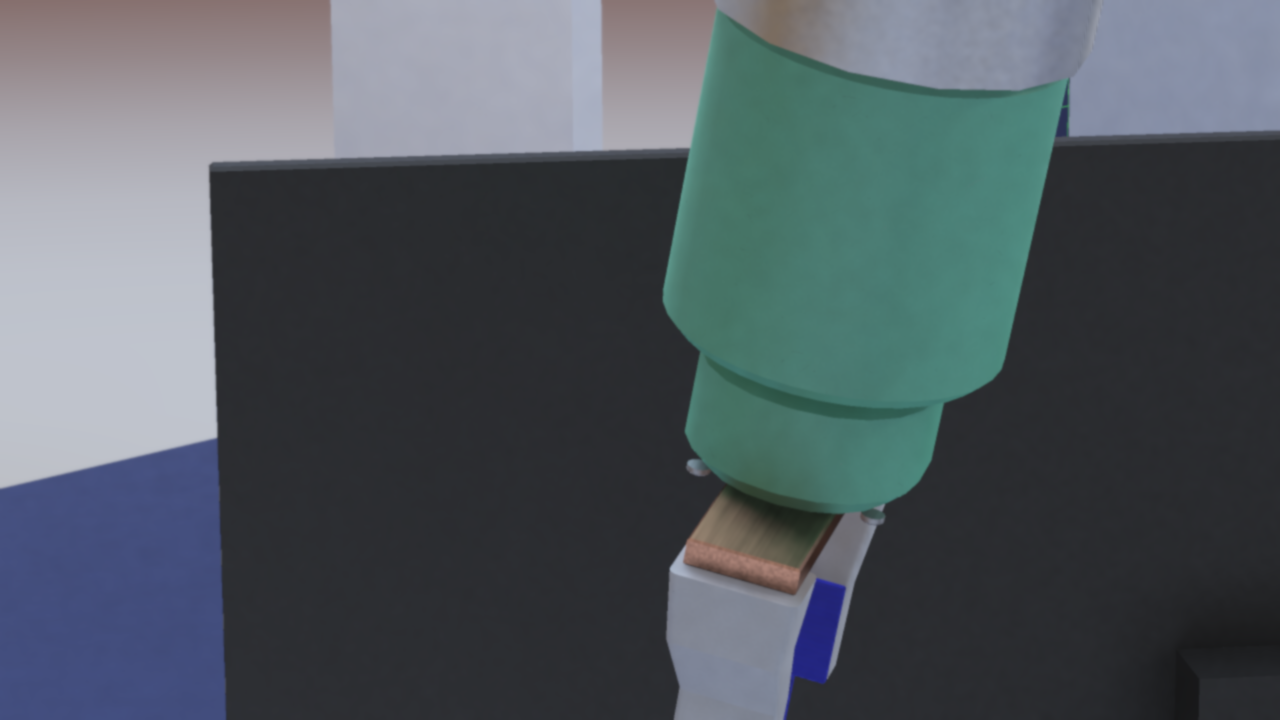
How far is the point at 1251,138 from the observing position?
3.587ft

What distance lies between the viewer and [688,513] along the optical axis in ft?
3.604

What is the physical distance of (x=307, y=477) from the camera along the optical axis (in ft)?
3.560

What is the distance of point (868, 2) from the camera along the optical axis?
84.3 cm

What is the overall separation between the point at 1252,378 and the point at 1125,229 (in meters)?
0.051

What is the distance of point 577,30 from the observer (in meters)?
3.533

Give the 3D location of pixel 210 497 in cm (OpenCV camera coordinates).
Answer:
(-56.0, 17.9, 579.1)

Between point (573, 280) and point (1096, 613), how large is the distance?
0.523 feet

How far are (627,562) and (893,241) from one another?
25.1 centimetres

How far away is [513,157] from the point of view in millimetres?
1074

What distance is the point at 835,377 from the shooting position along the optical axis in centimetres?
87.7

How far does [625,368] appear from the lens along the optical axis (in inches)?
42.83

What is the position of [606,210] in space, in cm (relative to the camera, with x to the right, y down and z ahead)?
(-0.8, -3.6, 107.8)

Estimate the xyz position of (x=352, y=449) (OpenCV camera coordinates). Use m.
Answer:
(-0.070, 0.022, 1.085)

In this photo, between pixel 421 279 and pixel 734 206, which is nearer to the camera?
pixel 734 206

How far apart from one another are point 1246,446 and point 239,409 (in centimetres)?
25.2

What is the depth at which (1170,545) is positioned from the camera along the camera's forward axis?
111.5cm

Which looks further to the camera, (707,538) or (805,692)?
(805,692)

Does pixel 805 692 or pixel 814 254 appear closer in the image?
pixel 814 254

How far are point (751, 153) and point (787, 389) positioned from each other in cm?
4.9

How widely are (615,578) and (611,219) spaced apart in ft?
0.298
